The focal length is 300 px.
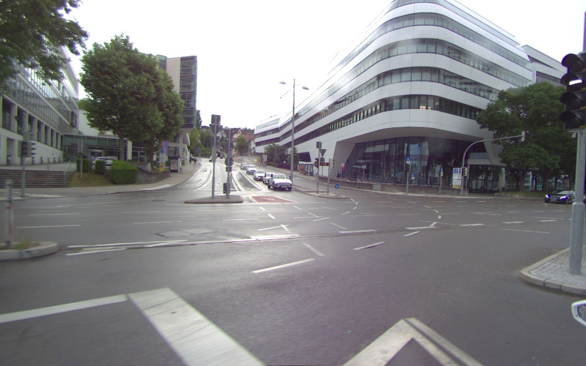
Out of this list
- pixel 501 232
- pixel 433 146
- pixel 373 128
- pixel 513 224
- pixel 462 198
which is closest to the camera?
pixel 501 232

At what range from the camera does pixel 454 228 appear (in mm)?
11171

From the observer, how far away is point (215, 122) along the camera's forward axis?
1941 cm

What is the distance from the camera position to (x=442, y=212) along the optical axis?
52.6 ft

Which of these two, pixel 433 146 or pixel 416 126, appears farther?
pixel 433 146

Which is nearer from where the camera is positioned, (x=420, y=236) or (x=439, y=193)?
(x=420, y=236)

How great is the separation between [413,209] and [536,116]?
44.1m

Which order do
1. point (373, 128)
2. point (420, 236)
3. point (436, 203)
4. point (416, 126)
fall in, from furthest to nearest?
point (373, 128) → point (416, 126) → point (436, 203) → point (420, 236)

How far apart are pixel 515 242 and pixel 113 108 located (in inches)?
1452

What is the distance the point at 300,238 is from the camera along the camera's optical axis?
28.4ft

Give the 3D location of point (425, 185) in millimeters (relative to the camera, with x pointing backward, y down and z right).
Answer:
(-36550, 52, 15872)

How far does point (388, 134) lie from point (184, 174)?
35.2m

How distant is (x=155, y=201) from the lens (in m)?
17.5

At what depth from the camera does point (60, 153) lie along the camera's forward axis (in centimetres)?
6363

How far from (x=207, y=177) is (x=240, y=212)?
104ft

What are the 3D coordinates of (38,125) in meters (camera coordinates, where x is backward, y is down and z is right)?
(-51.41, -9.75, -43.88)

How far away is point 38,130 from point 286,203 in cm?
5552

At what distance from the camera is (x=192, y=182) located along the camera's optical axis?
36913 mm

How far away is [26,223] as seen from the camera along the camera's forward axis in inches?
391

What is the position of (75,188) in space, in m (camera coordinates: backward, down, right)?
(-23.96, 0.25, -17.53)

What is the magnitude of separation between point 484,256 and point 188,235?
7.67 meters

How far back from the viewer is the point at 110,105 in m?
33.0
